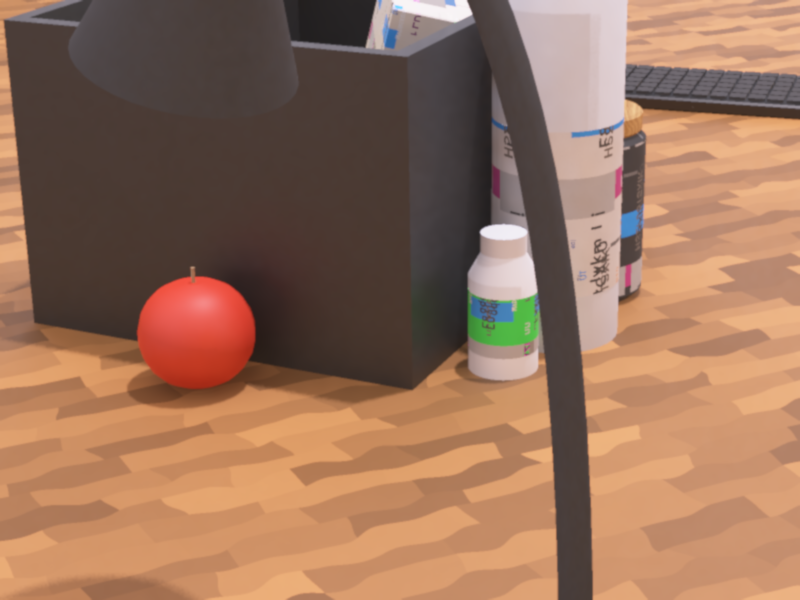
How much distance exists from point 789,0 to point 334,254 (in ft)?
4.350

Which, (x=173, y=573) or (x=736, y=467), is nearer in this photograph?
(x=173, y=573)

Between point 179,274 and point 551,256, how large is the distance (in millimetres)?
520

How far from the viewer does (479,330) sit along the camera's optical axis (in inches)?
44.07

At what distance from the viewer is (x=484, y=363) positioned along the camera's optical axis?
1.125 metres

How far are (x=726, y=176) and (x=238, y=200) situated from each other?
575mm

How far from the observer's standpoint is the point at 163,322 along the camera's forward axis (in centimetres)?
108.5

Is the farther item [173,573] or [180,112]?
[173,573]

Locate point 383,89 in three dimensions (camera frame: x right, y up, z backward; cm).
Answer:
(-1.0, 12.8, -104.7)

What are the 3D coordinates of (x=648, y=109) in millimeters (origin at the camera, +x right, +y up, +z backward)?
(254, 195, -1753)

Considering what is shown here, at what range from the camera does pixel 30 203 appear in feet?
3.929

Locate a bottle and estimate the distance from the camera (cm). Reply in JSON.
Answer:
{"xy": [503, 307], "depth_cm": 110.6}

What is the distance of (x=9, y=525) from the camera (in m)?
0.952

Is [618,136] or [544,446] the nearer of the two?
[544,446]

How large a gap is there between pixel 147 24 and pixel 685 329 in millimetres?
567

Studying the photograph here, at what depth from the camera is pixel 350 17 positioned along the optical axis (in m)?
1.480

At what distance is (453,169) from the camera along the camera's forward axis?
1.122 metres

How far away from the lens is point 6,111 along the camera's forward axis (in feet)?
5.871
